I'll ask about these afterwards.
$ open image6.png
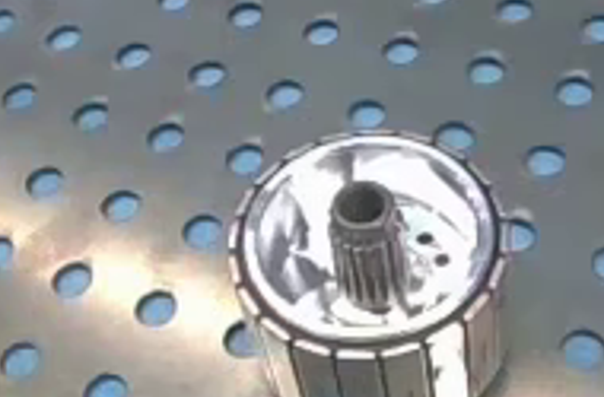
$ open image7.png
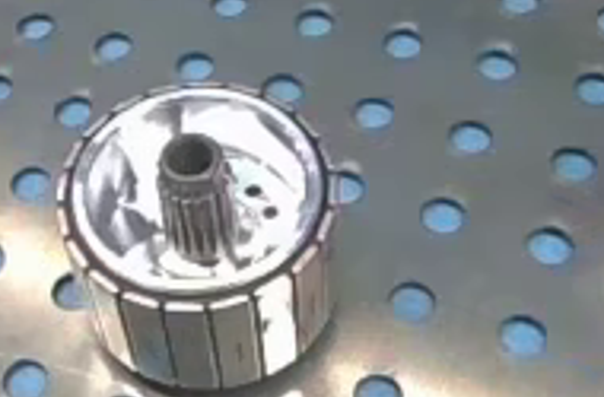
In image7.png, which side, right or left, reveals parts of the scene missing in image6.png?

right

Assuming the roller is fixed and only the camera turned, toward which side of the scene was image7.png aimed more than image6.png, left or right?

right

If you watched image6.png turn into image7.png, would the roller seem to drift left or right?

left

